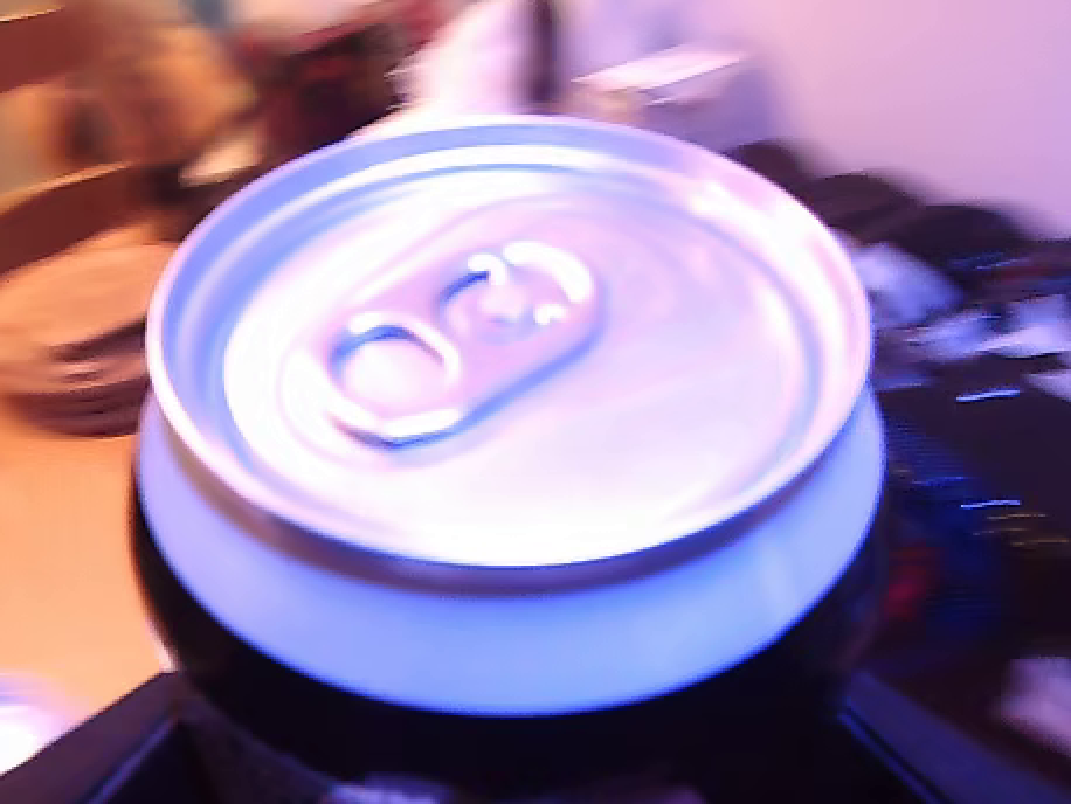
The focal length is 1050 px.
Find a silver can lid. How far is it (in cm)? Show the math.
Pixel: (489, 342)
Opposite edges: (148, 342), (868, 342)
Span in the image = 868 - 148 = 720 px
Real span ≈ 5.8 cm
Distance = focal length · real span / span in the image = 1050 · 5.8 / 720 = 8.5 cm
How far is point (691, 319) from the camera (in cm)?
9.0
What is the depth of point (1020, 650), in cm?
41.0
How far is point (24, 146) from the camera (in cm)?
118.3
